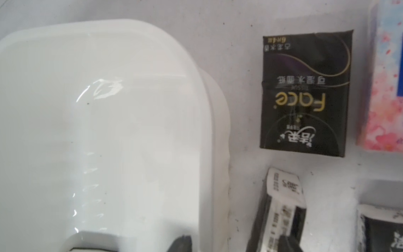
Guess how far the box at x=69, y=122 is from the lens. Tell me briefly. Maybe 222 mm.
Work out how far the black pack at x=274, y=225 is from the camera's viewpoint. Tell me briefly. About 114 mm.
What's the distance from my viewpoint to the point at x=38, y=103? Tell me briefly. About 195 mm.
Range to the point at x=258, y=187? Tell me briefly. About 158 mm.
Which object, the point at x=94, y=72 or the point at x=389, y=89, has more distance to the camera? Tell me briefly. Looks like the point at x=94, y=72.
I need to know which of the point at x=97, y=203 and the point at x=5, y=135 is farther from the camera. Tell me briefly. The point at x=97, y=203 is the farther one.
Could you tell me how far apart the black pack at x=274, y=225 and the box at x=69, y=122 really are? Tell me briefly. I get 188 mm.
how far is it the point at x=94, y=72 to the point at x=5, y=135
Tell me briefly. It's about 69 mm.
